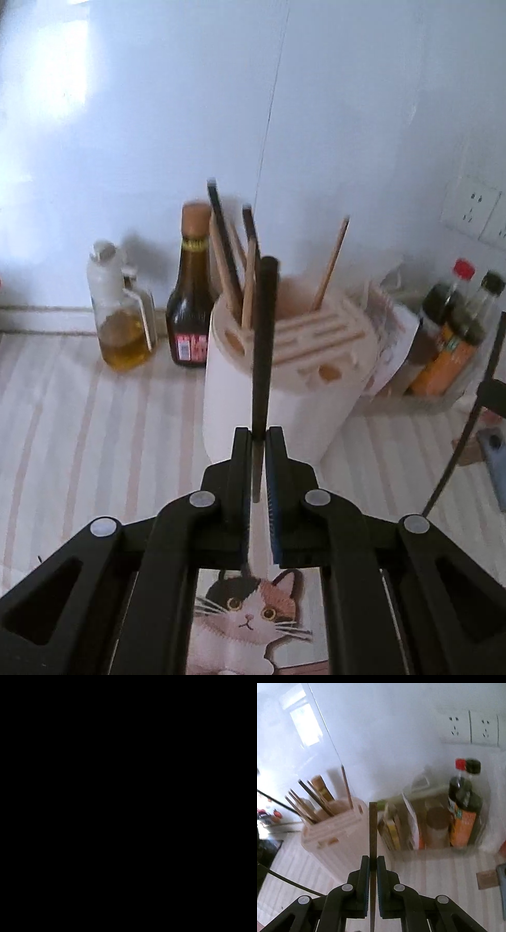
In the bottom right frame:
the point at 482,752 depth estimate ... 27.8 centimetres
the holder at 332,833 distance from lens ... 22.0 centimetres
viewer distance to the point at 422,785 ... 35.0 centimetres
